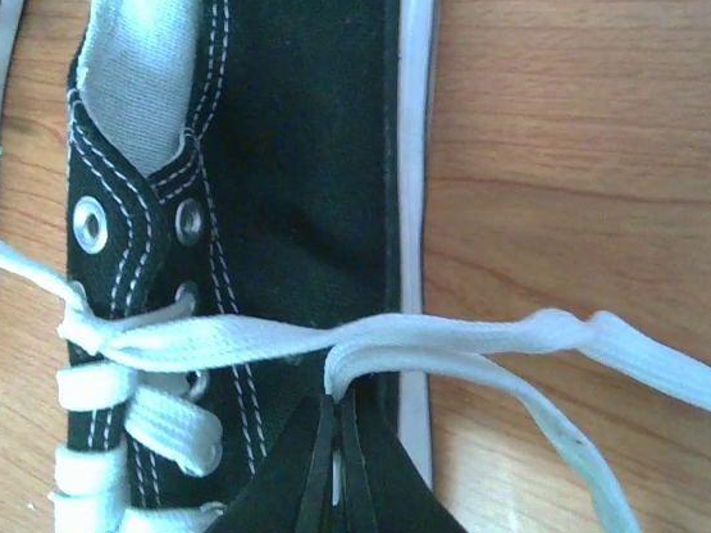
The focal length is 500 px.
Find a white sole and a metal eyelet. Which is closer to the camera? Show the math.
White sole: at (416, 26), depth ≈ 10.9 cm
Metal eyelet: at (90, 224), depth ≈ 8.8 cm
Depths: 8.8 < 10.9
Answer: metal eyelet
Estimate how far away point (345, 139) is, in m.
0.105
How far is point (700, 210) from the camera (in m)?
0.100
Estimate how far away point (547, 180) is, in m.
0.112
